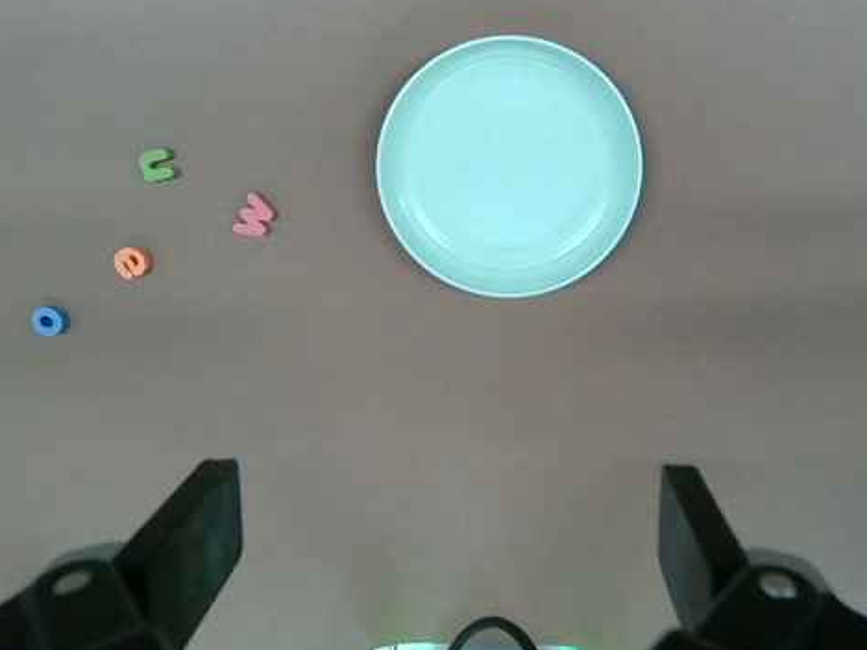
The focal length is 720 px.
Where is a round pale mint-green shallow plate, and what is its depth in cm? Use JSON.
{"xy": [509, 154], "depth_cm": 55.4}
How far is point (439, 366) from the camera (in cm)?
60.0
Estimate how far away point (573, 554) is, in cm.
64.3
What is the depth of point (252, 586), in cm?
65.3
